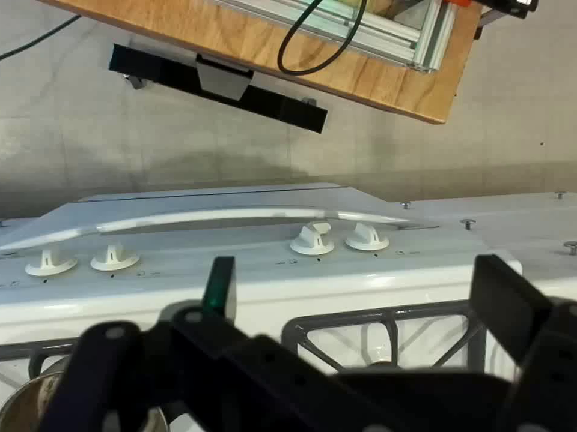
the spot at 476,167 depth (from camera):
4.9 ft.
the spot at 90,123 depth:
4.4 ft.
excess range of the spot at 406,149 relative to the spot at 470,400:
4.4 ft.
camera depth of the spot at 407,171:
4.8 ft.
